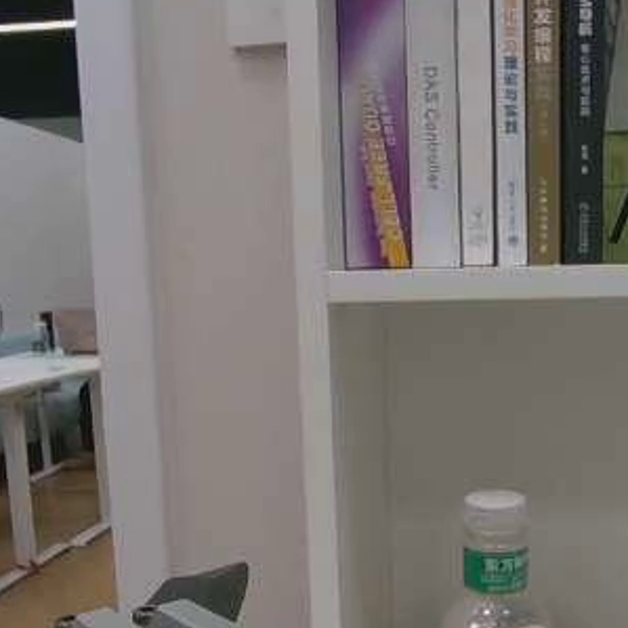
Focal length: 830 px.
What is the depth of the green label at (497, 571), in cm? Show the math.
True size ~ 3.7 cm
Endpoints: (465, 571), (526, 571)
Apparent size = 526 - 465 = 61 px
Depth = focal length * true size / apparent size = 830 * 3.7 / 61 = 50.3 cm
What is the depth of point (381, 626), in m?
0.67
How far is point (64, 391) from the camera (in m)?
4.55
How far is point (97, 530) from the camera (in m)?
3.50
